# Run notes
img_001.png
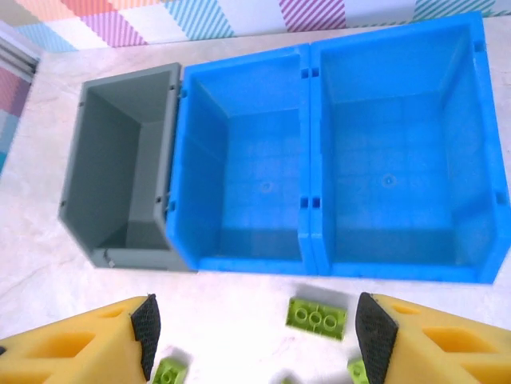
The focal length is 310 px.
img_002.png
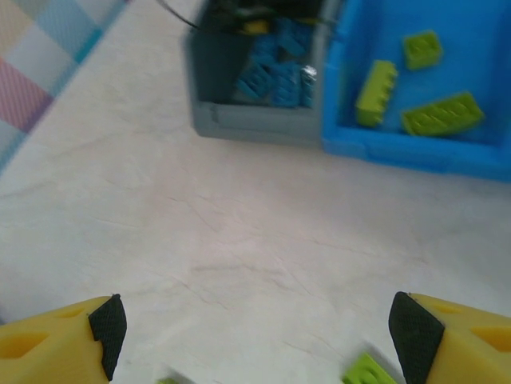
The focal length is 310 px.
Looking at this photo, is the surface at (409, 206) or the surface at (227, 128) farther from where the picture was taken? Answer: the surface at (227, 128)
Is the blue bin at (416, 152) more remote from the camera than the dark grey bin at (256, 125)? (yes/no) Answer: no
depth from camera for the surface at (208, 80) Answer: 14.5 inches
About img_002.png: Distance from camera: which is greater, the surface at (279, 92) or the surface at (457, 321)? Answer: the surface at (279, 92)
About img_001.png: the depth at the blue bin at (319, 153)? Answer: 11.6 inches
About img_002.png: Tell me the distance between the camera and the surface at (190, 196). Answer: 15.2 inches
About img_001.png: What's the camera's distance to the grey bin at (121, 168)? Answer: 18.7 inches
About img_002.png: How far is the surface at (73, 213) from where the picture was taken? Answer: 17.2 inches
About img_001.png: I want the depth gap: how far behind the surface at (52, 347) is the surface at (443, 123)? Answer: 11.7 inches
